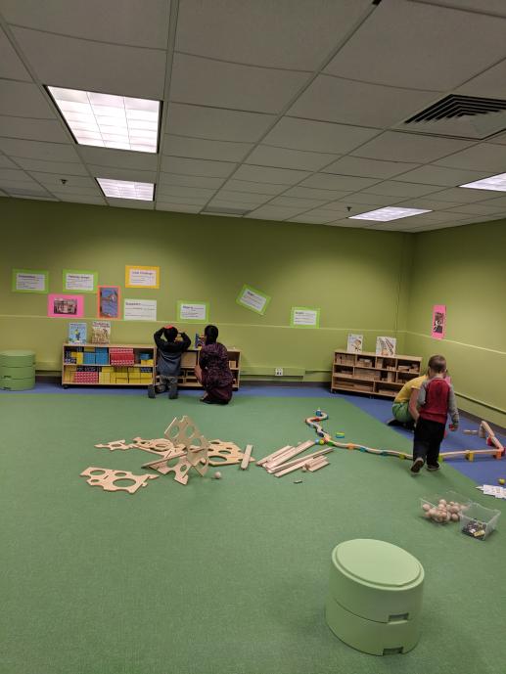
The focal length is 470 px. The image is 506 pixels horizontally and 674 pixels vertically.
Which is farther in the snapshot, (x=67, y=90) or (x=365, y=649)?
(x=67, y=90)

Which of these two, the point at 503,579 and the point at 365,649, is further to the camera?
the point at 503,579

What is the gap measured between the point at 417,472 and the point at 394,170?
9.53 feet

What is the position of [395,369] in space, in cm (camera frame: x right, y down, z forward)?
(240, 54, 786)

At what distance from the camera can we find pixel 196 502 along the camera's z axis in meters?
3.85

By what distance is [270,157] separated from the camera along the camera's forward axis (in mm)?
3943

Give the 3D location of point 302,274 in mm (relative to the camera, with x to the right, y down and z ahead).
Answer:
(886, -1112, 8289)

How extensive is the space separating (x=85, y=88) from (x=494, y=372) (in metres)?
5.93

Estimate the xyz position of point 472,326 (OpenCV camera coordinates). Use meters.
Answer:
(3.22, -0.16, 6.86)

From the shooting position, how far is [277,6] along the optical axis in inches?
72.4

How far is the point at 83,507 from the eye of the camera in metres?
3.64

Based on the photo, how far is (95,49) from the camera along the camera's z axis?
2.28 meters

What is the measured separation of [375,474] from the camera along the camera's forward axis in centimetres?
461

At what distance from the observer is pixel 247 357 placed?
827 cm

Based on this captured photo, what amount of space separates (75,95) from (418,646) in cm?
377

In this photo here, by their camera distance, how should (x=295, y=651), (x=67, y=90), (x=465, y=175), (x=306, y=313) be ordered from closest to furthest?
(x=295, y=651) → (x=67, y=90) → (x=465, y=175) → (x=306, y=313)

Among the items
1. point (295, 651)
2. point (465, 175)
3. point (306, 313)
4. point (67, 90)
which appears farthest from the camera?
point (306, 313)

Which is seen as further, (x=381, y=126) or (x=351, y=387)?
(x=351, y=387)

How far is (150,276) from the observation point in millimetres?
7805

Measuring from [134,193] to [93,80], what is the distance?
373 centimetres

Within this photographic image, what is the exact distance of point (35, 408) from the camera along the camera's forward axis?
6133mm

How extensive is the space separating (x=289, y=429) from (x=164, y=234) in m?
3.94

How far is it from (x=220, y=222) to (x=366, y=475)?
16.4 feet
